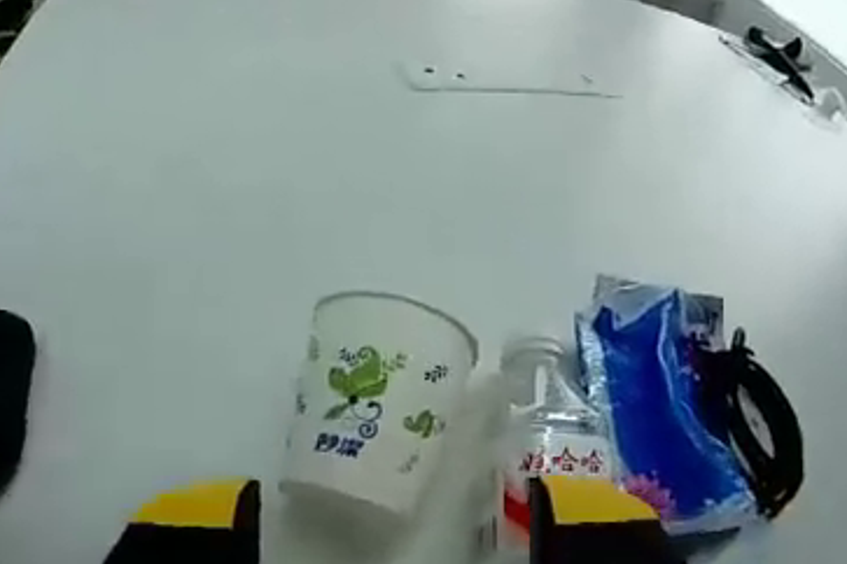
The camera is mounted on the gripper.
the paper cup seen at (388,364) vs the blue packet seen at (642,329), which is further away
blue packet

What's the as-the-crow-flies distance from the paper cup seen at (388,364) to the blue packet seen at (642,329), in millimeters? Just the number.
155

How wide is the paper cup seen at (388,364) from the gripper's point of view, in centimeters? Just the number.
5.8

